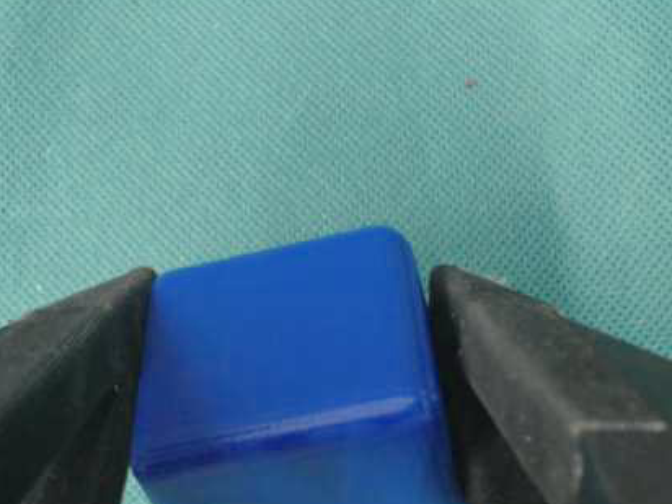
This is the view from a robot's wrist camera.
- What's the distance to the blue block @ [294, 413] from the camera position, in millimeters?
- 128 millimeters
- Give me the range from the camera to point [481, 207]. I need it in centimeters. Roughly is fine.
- 20 centimeters
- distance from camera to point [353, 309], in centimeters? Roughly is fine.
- 14 centimeters
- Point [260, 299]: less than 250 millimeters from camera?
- yep
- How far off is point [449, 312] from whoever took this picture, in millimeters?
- 141 millimeters
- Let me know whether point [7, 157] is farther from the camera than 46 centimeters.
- nope
